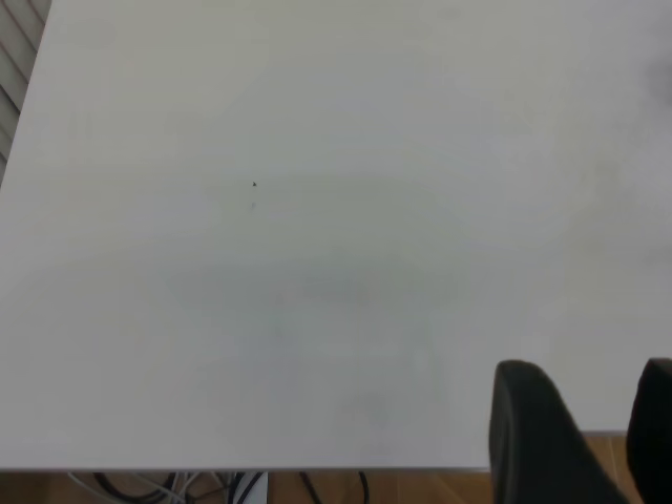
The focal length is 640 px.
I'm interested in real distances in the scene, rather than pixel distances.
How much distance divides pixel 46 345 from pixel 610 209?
462mm

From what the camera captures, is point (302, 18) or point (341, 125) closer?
point (341, 125)

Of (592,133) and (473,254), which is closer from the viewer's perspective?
(473,254)

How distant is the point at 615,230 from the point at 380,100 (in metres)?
0.234

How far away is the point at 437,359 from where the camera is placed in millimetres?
483

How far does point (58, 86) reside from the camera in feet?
1.987

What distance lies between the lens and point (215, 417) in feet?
1.529

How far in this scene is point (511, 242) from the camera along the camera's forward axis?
0.526 m

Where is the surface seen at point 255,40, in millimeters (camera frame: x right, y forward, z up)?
(-85, 629, 214)

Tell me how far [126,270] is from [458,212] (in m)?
0.276

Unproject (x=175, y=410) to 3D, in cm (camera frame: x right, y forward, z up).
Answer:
(-12.1, 46.9, -10.9)

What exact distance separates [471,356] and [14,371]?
1.121ft

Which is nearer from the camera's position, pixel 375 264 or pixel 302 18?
pixel 375 264

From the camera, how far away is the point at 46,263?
524 mm

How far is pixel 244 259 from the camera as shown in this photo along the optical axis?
52.2cm

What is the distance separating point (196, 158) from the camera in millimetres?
568

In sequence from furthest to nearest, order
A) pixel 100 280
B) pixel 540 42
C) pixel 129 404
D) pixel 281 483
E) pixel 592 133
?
pixel 281 483 > pixel 540 42 > pixel 592 133 > pixel 100 280 > pixel 129 404

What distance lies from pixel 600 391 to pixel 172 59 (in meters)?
0.476

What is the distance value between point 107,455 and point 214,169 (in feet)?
0.810

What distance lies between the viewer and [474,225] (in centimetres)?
53.4

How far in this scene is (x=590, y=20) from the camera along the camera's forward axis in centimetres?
63.5

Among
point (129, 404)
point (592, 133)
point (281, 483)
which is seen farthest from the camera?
point (281, 483)

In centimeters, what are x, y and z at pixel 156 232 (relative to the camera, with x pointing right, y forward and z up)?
(-15.4, 53.5, 2.3)
